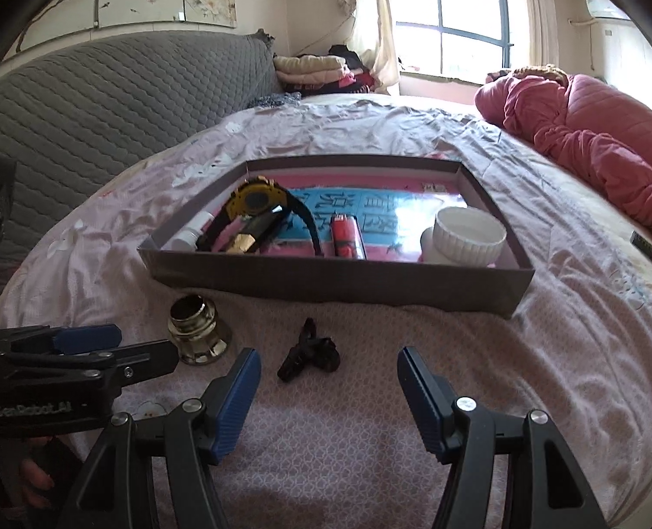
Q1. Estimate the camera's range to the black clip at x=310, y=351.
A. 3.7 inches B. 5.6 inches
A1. B

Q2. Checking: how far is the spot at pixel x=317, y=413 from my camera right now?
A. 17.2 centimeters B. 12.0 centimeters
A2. B

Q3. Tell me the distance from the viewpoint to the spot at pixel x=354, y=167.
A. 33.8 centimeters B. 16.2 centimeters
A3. A

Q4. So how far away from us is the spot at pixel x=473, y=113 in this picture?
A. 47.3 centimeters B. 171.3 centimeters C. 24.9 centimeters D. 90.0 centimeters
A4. D

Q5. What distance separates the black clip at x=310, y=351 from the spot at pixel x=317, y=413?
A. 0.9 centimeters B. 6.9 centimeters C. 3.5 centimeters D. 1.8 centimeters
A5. C

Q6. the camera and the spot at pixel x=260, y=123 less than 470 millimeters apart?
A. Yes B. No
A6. B

